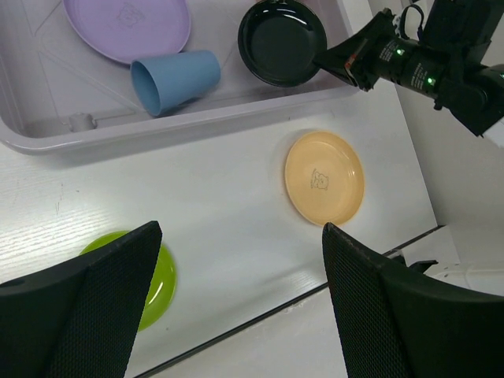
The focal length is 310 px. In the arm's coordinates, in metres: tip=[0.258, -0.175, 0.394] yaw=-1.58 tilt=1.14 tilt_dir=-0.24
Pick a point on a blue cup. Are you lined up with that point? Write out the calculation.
Blue cup: pixel (167, 80)
Where the gripper would land if lowered straight down: (144, 246)
Gap right in the image ≈ 0.005 m
Gap up in the image ≈ 0.241 m
Image right, in the arm's axes = (cos(yaw), sin(yaw)) = (cos(-1.58), sin(-1.58)) = (-0.009, -1.000)
Image up, in the arm's axes = (-sin(yaw), cos(yaw)) = (1.000, -0.009)
Move = gap right × image right + gap up × image up = 0.005 × (-0.009, -1.000) + 0.241 × (1.000, -0.009) = (0.241, -0.007) m
Target = tip + move = (0.258, -0.175) + (0.241, -0.007) = (0.499, -0.182) m
Distance to move = √(0.241² + (-0.007)²) = 0.241 m
Lined up (within 0.02 m)? 0.241 ≥ 0.02, so no
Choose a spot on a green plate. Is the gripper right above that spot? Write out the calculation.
Green plate: pixel (163, 283)
Where the gripper would land if lowered straight down: (144, 246)
Gap right in the image ≈ 0.032 m
Gap up in the image ≈ -0.059 m
Image right, in the arm's axes = (cos(yaw), sin(yaw)) = (cos(-1.58), sin(-1.58)) = (-0.009, -1.000)
Image up, in the arm's axes = (-sin(yaw), cos(yaw)) = (1.000, -0.009)
Move = gap right × image right + gap up × image up = 0.032 × (-0.009, -1.000) + (-0.059) × (1.000, -0.009) = (-0.059, -0.031) m
Target = tip + move = (0.258, -0.175) + (-0.059, -0.031) = (0.199, -0.206) m
Distance to move = √((-0.059)² + (-0.031)²) = 0.067 m
Lined up (within 0.02 m)? 0.067 ≥ 0.02, so no
